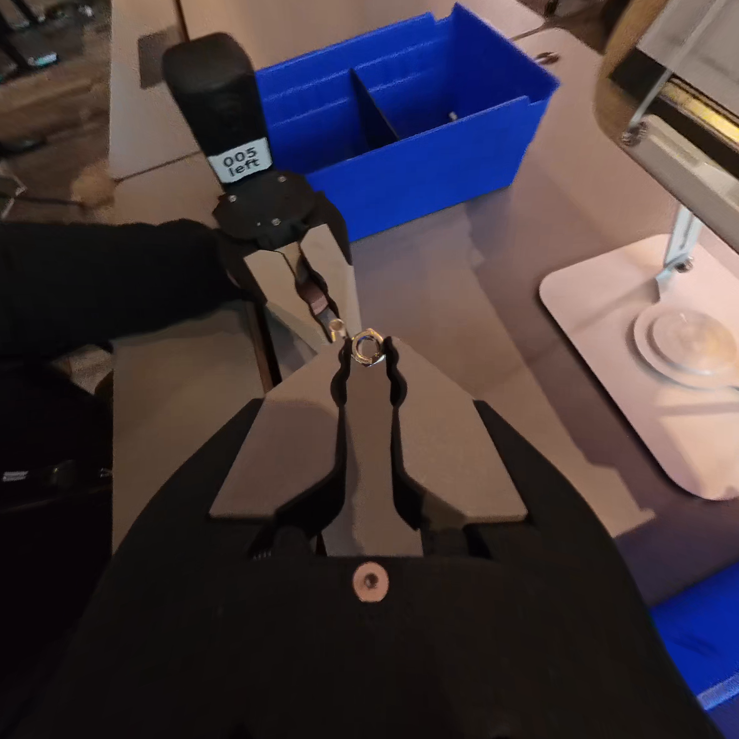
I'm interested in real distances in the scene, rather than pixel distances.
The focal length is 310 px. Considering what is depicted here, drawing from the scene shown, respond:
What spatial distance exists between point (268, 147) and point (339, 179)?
87 millimetres

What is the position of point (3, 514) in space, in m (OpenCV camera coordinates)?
(-0.329, 0.131, 0.279)

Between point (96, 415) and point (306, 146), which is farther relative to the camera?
point (306, 146)

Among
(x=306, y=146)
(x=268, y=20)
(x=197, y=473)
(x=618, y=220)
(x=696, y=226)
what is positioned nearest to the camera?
(x=197, y=473)

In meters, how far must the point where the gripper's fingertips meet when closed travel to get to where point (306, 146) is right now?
0.424

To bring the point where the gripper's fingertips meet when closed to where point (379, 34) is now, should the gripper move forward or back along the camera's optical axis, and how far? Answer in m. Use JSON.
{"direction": "forward", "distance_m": 0.214}

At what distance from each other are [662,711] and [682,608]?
23.0cm

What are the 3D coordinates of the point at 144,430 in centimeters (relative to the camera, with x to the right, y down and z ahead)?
(-22.5, 6.1, 31.0)

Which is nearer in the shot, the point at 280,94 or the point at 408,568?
the point at 408,568

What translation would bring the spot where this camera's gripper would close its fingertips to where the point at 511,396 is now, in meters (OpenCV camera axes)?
(0.128, 0.039, 0.126)

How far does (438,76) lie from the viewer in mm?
420

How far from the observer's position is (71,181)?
1887mm

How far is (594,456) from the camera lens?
0.251 meters

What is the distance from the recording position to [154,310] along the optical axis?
0.331 m

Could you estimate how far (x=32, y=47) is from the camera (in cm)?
282.7

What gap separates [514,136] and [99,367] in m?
1.651

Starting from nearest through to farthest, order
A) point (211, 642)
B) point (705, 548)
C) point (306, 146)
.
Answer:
point (211, 642) < point (705, 548) < point (306, 146)

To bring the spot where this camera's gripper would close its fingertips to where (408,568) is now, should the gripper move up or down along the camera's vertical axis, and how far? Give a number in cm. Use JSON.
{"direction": "down", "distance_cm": 4.8}

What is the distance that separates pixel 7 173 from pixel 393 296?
3.153 meters

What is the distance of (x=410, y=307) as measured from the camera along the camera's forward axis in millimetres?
329

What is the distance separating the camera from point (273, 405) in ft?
0.302

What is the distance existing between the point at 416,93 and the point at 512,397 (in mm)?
439

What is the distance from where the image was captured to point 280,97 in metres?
0.387

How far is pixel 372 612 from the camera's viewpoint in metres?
0.047

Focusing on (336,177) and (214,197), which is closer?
(336,177)

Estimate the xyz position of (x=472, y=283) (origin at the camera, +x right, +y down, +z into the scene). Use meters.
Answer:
(0.110, -0.092, 0.331)

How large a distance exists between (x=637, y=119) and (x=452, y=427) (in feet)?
0.733
